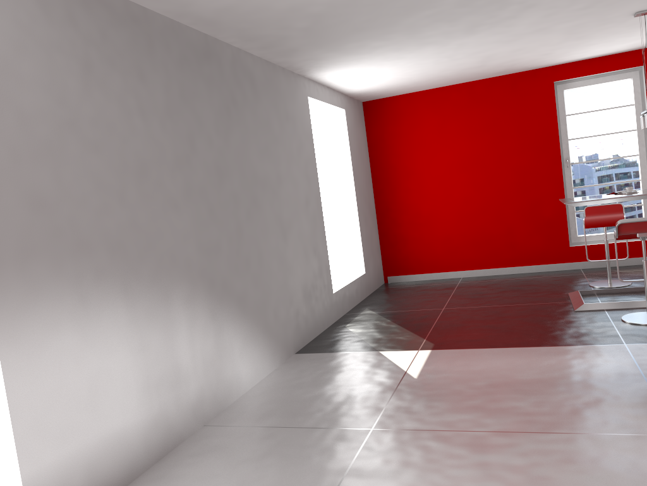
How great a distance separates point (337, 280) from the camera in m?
6.92

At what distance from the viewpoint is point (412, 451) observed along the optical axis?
111 inches

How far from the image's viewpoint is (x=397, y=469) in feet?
8.74

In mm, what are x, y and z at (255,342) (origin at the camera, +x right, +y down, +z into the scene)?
(-520, 757, 4290)

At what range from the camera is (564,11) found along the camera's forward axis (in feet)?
15.3

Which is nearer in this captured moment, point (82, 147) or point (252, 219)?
point (82, 147)

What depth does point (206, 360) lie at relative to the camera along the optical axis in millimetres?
3646

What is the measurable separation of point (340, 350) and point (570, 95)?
4695 mm

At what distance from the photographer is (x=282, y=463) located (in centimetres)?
288

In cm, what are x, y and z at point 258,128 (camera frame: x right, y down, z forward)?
(-55, -96, 469)

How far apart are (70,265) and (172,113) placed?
4.29 feet

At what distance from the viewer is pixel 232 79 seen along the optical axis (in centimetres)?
434

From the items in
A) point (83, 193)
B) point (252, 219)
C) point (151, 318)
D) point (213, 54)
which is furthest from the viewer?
point (252, 219)

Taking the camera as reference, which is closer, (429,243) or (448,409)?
(448,409)

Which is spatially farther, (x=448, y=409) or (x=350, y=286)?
(x=350, y=286)

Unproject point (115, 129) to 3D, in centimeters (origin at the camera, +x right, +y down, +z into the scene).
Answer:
(-112, -61, 304)

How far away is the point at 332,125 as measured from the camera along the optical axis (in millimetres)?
7172

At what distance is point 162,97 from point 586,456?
119 inches

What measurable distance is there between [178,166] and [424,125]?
15.9 feet

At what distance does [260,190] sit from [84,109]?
1929mm

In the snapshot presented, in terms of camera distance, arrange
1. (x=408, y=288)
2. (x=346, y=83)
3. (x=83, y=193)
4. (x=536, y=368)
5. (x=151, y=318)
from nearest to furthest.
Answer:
(x=83, y=193) < (x=151, y=318) < (x=536, y=368) < (x=346, y=83) < (x=408, y=288)

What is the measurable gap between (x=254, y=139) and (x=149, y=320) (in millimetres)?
1981

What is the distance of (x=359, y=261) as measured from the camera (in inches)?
286
